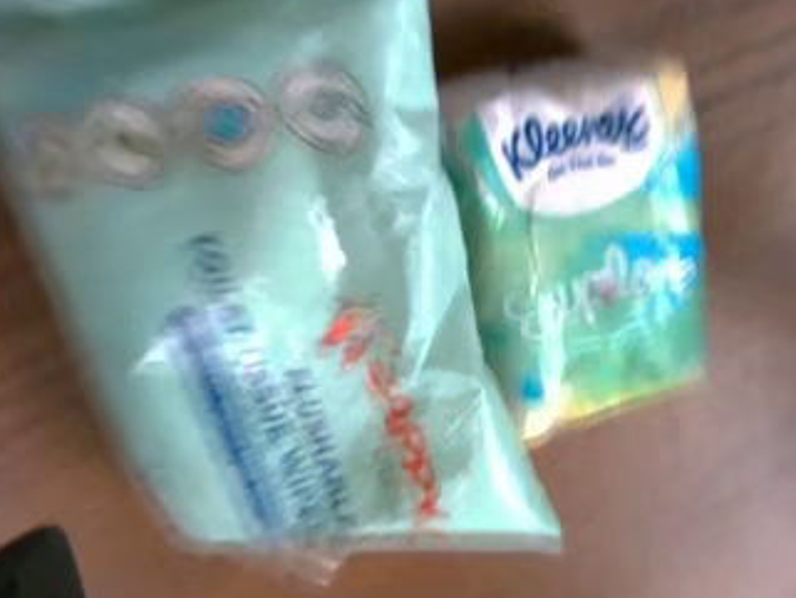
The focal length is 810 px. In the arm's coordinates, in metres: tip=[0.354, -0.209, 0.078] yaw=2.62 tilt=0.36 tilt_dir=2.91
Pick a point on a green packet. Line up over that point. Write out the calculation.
Green packet: pixel (197, 73)
Where the gripper would land: (377, 374)
Error right in the picture ~ -0.024 m
Error up in the picture ~ 0.052 m
Picture right, in the arm's axes = (cos(yaw), sin(yaw)) = (cos(2.62), sin(2.62)) = (-0.867, 0.498)
Picture up, in the arm's axes = (-sin(yaw), cos(yaw)) = (-0.498, -0.867)
Move = error right * picture right + error up * picture up = -0.024 * (-0.867, 0.498) + 0.052 * (-0.498, -0.867) = (-0.005, -0.057) m
Target = tip + move = (0.354, -0.209) + (-0.005, -0.057) = (0.349, -0.266) m
Length of the move = sqrt((-0.005)**2 + (-0.057)**2) = 0.057 m
Lined up before the move (within 0.02 m)? 0.057 >= 0.02, so no
